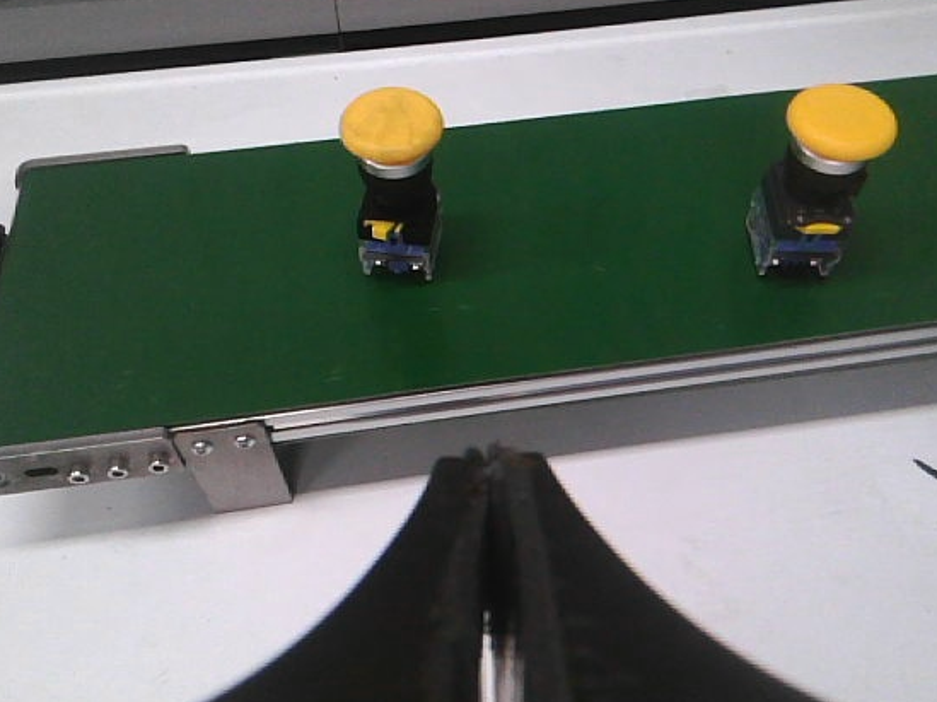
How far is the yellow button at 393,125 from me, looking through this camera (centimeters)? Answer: 30.3 centimeters
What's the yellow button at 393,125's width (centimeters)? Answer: 3.7 centimeters
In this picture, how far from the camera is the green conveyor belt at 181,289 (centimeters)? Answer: 35.2 centimeters
